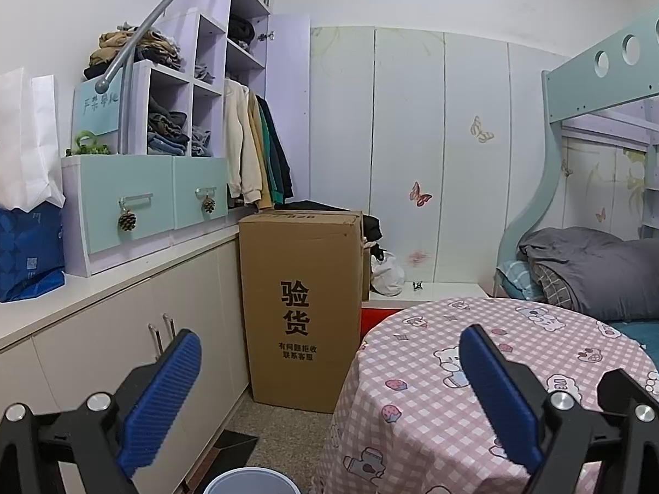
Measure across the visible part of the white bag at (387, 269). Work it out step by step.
True size ≈ 22.4 cm
Edge pixels: (387, 295), (388, 252)
Apparent size = √((388 - 387)² + (295 - 252)²) = 43 px
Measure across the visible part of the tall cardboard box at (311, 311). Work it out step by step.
True size ≈ 45.7 cm
Edge pixels: (243, 311), (360, 311)
Apparent size = 360 - 243 = 117 px
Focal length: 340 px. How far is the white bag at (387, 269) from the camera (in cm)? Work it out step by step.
Distance = focal length × true size / apparent size = 340 × 22.4 / 43 = 177.1 cm
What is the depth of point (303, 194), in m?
1.833
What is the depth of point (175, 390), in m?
0.091
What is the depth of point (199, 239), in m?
1.123
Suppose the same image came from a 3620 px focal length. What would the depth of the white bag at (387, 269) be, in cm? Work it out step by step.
Distance = focal length × true size / apparent size = 3620 × 22.4 / 43 = 1885.8 cm
